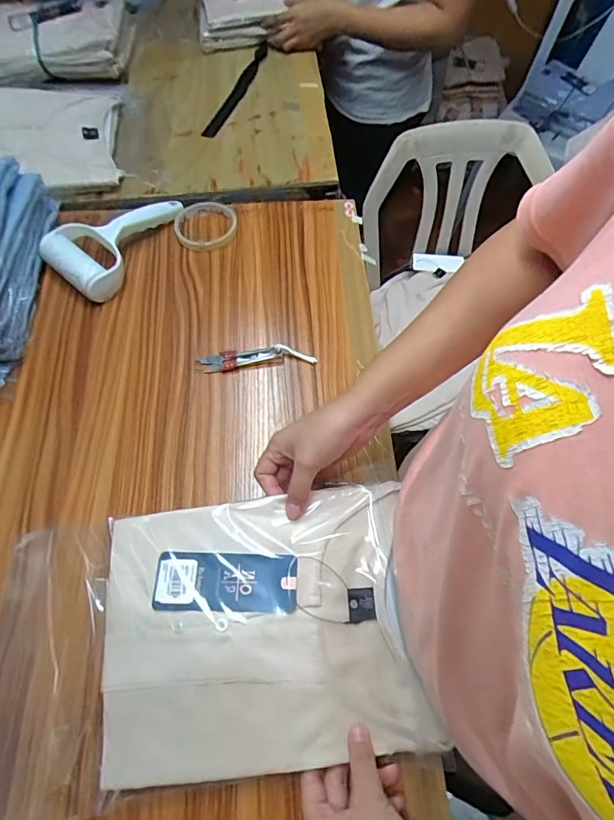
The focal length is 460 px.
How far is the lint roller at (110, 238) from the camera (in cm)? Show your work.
Endpoints: (175, 201), (94, 303)
Physical span: about 17.3 cm
Span in pixels = sqrt((175 - 94)^2 + (303 - 201)^2) = 130 px
Distance = focal length * physical span / span in pixels = 460 * 17.3 / 130 = 61.2 cm
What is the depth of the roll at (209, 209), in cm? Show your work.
Endpoints: (172, 226), (237, 226)
Physical span: about 9.0 cm
Span in pixels = 237 - 172 = 65 px
Distance = focal length * physical span / span in pixels = 460 * 9.0 / 65 = 63.7 cm
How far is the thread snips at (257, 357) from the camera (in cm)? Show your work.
Endpoints: (200, 366), (313, 356)
Physical span: about 13.4 cm
Span in pixels = sqrt((313 - 200)^2 + (366 - 356)^2) = 113 px
Distance = focal length * physical span / span in pixels = 460 * 13.4 / 113 = 54.5 cm
